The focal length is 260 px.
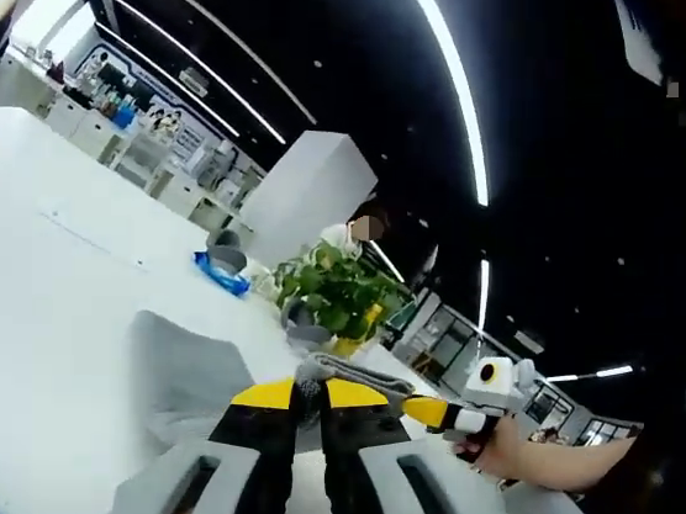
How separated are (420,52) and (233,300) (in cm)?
241.5

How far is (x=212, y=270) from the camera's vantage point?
613 mm

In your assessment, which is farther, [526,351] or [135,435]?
[526,351]

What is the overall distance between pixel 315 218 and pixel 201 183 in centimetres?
168.3

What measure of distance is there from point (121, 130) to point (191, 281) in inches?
112.89

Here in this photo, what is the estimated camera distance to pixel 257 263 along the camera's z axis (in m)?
0.81

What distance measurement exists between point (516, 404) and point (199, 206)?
3211mm

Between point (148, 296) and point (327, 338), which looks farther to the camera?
point (327, 338)

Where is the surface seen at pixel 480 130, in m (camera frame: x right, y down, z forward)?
(1.163, -1.041, 1.763)

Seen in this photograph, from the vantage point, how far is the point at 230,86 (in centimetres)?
406.2

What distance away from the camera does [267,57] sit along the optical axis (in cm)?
283.3

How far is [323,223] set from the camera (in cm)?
378.5

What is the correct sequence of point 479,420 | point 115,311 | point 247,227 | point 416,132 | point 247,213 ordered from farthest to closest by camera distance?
point 247,213 → point 247,227 → point 416,132 → point 115,311 → point 479,420

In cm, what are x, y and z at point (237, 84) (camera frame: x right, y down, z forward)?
(-192.4, -333.1, 389.9)

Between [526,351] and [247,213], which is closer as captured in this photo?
[247,213]

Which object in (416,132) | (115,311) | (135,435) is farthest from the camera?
(416,132)

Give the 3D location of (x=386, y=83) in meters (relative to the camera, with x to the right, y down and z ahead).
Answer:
(0.511, -1.847, 2.317)

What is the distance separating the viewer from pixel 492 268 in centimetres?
400.9

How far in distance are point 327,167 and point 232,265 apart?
3151mm

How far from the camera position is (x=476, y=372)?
0.915ft

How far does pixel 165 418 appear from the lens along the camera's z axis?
16.3 cm

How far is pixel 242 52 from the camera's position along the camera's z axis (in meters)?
2.92

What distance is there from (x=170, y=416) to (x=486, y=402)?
1.109 ft
